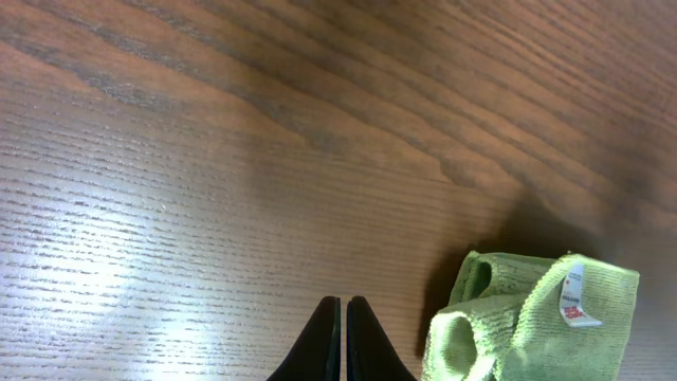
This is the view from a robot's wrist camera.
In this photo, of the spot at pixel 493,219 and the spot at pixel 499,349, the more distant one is the spot at pixel 493,219.
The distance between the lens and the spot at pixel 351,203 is 0.18 m.
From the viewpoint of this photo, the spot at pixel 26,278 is 0.14 m away.
